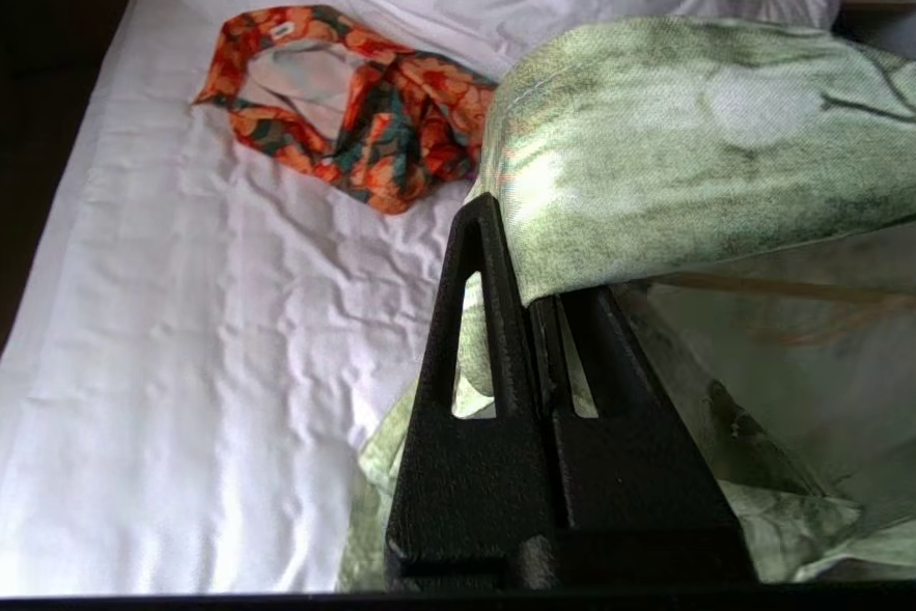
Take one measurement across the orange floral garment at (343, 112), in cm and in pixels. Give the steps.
Real size ≈ 20.4 cm
Edges: (316, 176), (377, 34)
Size in pixels = √((377 − 316)² + (176 − 34)²) = 155 px
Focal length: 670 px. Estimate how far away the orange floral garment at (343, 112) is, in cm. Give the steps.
Depth = focal length × real size / size in pixels = 670 × 20.4 / 155 = 88.2 cm
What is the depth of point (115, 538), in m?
0.56
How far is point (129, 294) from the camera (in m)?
0.72
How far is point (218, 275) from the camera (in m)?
0.75
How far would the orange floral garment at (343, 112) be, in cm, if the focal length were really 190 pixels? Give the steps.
Depth = focal length × real size / size in pixels = 190 × 20.4 / 155 = 25.0 cm
